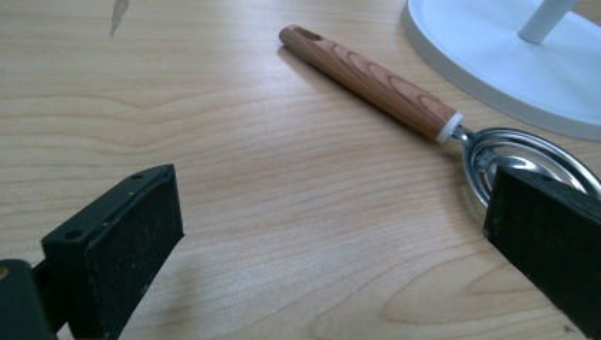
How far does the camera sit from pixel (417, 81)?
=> Maybe 205mm.
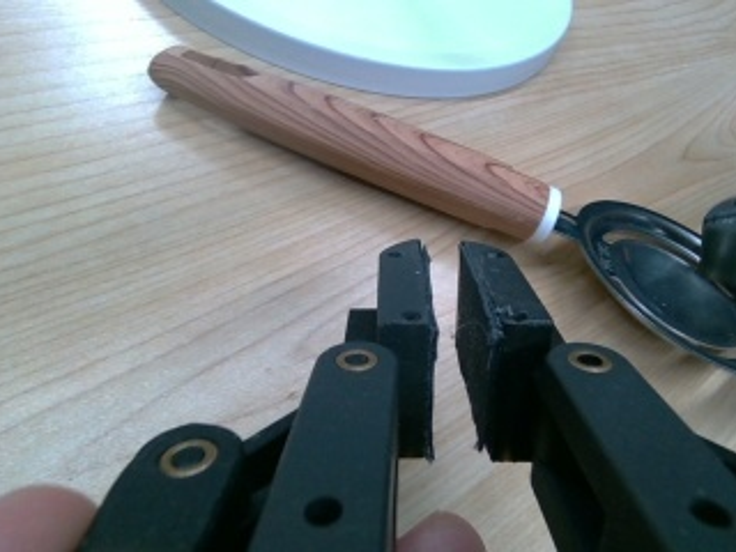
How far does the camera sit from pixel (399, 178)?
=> Maybe 144mm.
